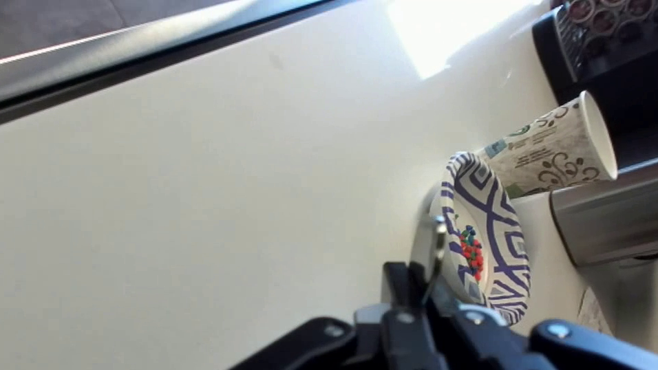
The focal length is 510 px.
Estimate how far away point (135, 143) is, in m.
0.230
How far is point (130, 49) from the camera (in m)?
0.299
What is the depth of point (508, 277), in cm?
46.4
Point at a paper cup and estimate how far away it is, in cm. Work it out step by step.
Pixel: (555, 155)
Opposite edges: (532, 122), (568, 186)
Apparent size = sqrt((568 - 532)^2 + (186 - 122)^2) = 73 px
Physical size: about 6.9 cm
Depth = focal length * physical size / apparent size = 510 * 6.9 / 73 = 48.2 cm
